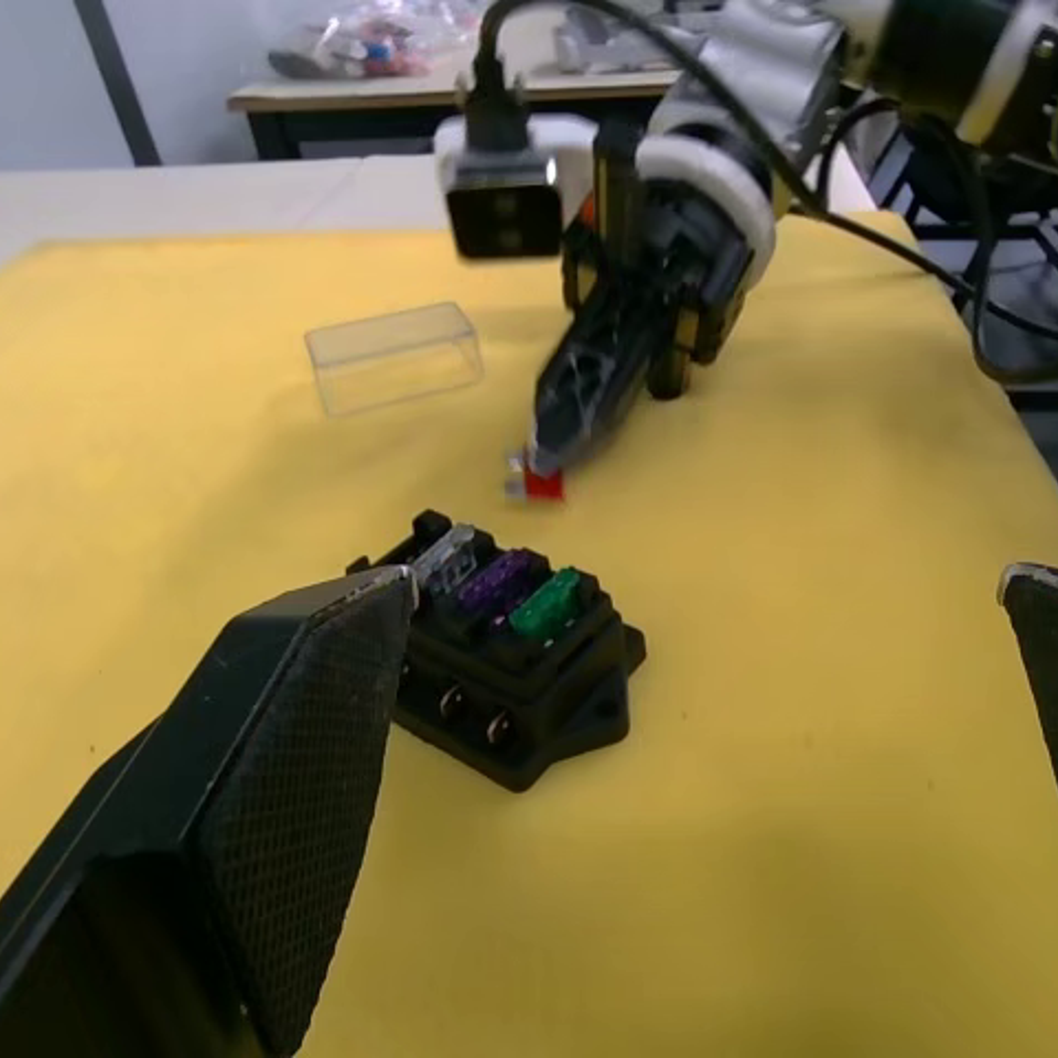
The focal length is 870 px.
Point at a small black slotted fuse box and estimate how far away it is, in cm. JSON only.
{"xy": [523, 651], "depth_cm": 17.2}
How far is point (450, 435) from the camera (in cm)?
29.5
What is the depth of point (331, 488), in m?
0.273
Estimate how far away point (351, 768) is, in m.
0.080
